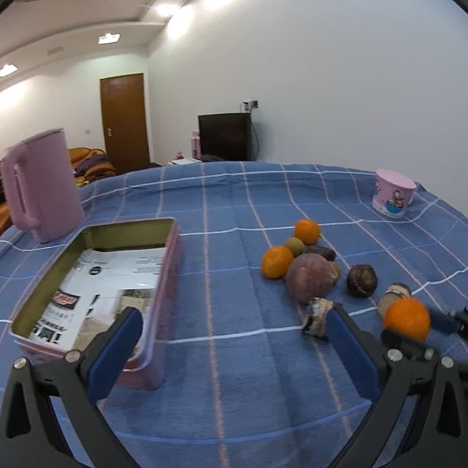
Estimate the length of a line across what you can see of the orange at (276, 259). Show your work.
Physical span ~ 4.0 cm
Opposite edges: (267, 277), (284, 246)
Span in the image = sqrt((284 - 267)**2 + (277 - 246)**2) = 35 px
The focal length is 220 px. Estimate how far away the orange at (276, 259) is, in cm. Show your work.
Depth = focal length * physical span / span in the image = 220 * 4.0 / 35 = 25.1 cm
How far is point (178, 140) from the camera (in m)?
2.899
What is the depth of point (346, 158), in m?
1.091
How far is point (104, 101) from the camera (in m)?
2.911
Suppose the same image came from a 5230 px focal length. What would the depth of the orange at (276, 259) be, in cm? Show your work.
Depth = focal length * physical span / span in the image = 5230 * 4.0 / 35 = 597.7 cm
